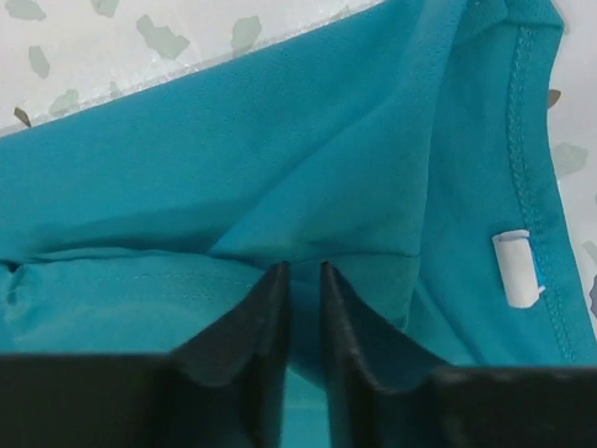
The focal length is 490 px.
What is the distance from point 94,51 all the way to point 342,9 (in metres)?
0.089

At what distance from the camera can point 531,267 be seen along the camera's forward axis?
6.42 inches

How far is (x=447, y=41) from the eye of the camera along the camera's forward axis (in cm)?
12.6

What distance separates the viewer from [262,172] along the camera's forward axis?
0.172 metres

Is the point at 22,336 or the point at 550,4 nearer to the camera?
the point at 550,4

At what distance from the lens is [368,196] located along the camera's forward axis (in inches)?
5.81

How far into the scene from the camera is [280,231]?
155mm

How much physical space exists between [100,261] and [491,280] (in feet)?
0.465

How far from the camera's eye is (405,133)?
0.446 ft

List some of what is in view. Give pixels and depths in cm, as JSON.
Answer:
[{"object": "small white label", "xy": [513, 267], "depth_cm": 16.5}, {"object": "teal t-shirt", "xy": [274, 161], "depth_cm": 17.0}, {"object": "collar", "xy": [532, 99], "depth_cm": 15.5}]

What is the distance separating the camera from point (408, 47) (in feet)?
0.441

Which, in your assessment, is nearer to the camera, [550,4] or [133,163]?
[550,4]

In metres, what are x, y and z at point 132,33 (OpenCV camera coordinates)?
(-0.058, -0.066, 0.168)

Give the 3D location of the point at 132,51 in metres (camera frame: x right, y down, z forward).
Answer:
(-0.058, -0.061, 0.170)

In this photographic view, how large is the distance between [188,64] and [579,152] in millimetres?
137

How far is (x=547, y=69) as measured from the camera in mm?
151

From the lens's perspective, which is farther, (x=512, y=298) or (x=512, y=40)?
(x=512, y=298)

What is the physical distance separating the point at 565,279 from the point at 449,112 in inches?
2.85
